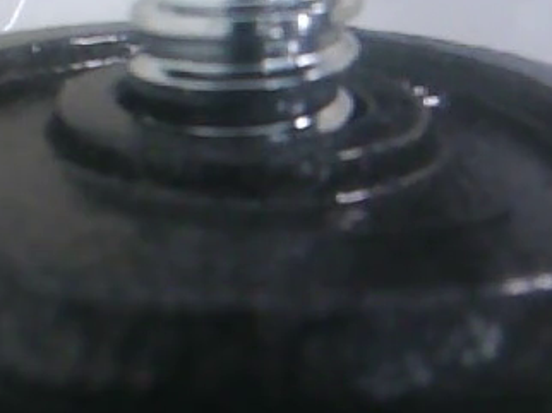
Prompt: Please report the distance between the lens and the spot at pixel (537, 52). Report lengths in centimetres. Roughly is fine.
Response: 24 centimetres

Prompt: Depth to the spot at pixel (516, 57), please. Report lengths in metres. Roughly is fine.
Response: 0.24 metres

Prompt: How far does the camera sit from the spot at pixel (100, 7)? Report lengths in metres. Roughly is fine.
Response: 0.27 metres

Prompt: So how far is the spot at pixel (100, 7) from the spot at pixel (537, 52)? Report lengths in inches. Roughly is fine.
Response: 5 inches

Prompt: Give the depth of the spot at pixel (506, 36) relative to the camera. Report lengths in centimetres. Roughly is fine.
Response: 24 centimetres

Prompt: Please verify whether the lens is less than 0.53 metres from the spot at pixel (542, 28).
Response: yep

